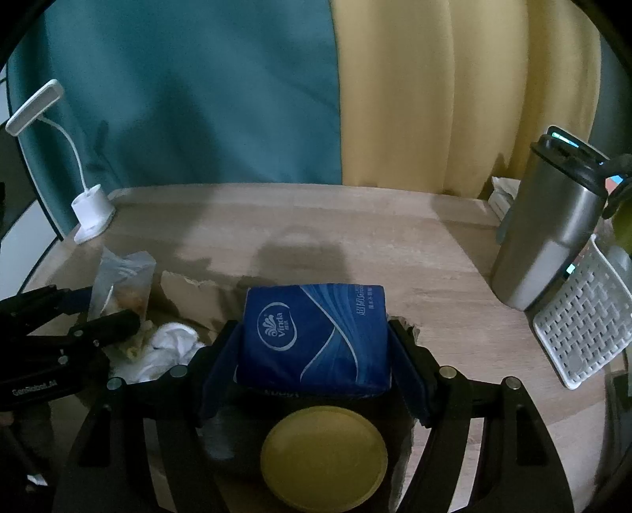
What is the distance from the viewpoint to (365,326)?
0.11m

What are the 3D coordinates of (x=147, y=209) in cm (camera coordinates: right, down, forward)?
(-31.4, -9.4, 38.3)

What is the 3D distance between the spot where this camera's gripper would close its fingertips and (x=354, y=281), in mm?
119

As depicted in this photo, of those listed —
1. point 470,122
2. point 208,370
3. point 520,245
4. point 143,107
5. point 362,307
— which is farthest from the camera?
point 143,107

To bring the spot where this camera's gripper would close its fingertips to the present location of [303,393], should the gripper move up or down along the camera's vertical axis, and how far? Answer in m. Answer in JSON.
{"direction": "down", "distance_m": 0.024}

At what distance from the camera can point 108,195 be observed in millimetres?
471

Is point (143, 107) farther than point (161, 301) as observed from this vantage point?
Yes

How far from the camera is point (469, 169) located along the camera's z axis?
1.016 ft

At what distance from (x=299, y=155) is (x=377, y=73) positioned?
17.5cm

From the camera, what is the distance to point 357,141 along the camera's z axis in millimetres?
315

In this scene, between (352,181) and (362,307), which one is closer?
(362,307)

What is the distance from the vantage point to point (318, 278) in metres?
0.25

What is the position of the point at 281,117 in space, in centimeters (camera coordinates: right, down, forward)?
(-4.4, -20.3, 30.7)

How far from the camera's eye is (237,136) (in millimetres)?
339

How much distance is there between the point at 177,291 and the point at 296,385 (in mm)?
129

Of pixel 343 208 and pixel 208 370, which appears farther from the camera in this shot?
pixel 343 208

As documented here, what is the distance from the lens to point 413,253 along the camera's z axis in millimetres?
260

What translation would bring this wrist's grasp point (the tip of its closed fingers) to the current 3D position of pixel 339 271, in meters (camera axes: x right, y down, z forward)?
(0.027, -0.023, 0.122)

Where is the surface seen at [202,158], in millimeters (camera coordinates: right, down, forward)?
(-197, -180, 381)

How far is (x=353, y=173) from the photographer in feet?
1.18

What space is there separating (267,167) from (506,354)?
41.2 centimetres

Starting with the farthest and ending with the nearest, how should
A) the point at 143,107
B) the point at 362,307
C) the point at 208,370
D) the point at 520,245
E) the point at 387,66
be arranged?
the point at 143,107, the point at 387,66, the point at 520,245, the point at 362,307, the point at 208,370

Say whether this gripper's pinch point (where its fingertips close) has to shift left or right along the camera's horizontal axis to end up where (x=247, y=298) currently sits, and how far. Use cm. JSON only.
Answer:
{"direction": "left", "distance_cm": 3.5}

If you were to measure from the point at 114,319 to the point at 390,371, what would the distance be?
0.522 ft

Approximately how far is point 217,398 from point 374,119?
0.34 meters

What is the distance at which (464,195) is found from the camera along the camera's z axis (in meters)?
0.35

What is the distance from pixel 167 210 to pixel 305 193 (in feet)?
0.81
